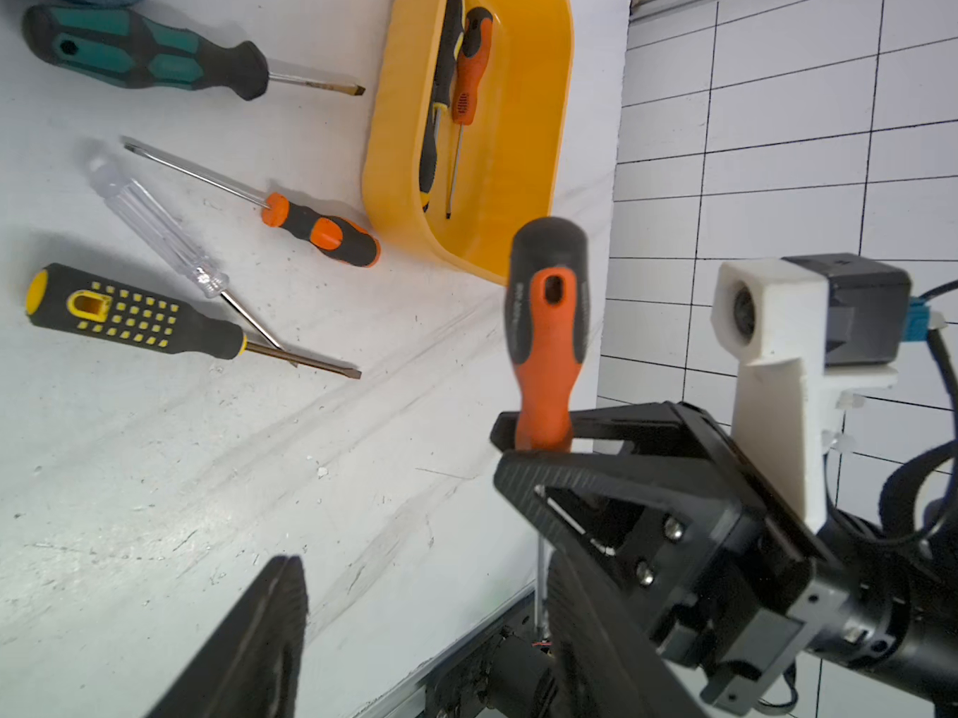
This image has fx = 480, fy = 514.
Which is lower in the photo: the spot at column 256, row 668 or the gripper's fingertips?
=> the spot at column 256, row 668
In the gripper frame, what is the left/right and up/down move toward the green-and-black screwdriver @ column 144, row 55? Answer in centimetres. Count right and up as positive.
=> (-11.5, 8.5)
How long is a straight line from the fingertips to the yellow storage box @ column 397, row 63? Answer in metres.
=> 0.283
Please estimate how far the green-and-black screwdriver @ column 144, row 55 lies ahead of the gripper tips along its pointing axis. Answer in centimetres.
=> 16.4
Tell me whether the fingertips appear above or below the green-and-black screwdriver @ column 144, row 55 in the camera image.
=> below
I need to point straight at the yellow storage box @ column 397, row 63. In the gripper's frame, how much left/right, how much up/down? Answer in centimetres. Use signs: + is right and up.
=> (-1.0, 7.9)
